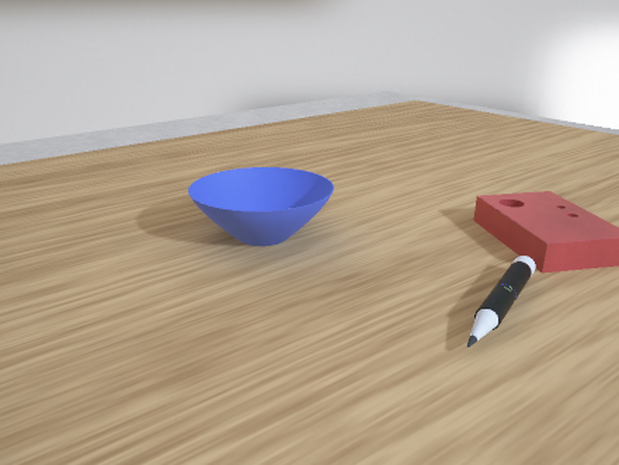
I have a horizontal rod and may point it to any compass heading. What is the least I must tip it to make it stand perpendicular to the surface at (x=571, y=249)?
2 degrees
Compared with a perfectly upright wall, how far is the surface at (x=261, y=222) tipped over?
37 degrees
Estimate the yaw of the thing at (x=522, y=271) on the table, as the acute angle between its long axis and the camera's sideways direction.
58 degrees
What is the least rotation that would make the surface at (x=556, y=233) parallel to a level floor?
0 degrees
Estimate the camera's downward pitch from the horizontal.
22 degrees
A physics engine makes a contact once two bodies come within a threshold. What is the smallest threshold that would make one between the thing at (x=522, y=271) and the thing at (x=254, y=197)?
5 inches
